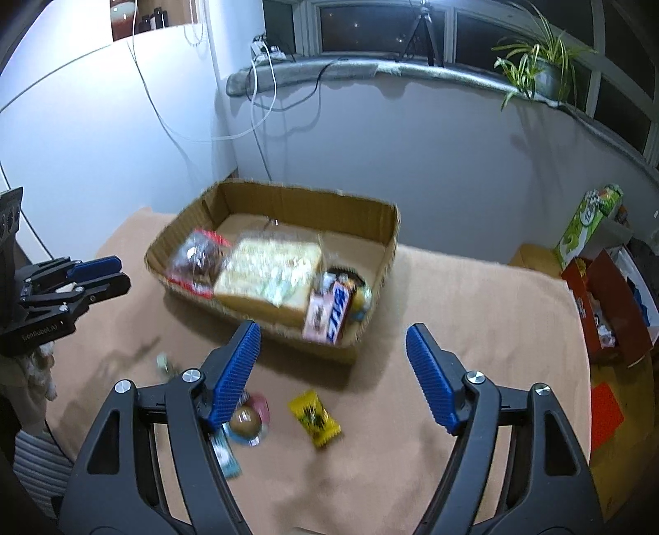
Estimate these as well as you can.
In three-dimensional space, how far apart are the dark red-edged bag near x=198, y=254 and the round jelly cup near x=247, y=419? 17 cm
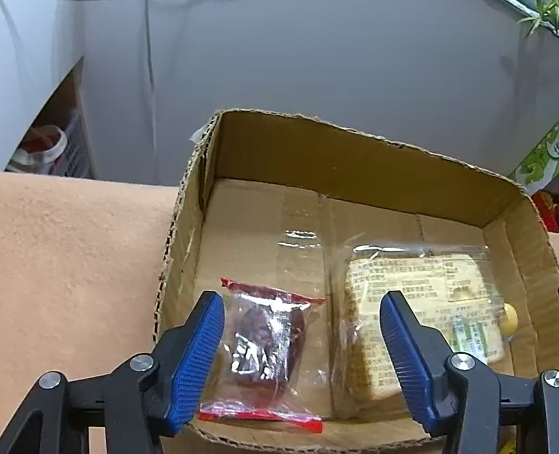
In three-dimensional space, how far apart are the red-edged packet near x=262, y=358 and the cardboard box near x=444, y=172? 18 cm
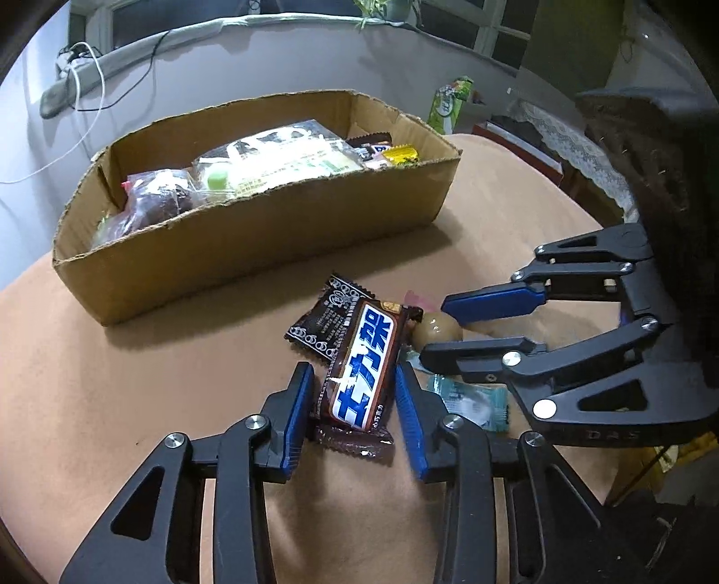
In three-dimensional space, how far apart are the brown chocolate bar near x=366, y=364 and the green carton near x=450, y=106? 90 cm
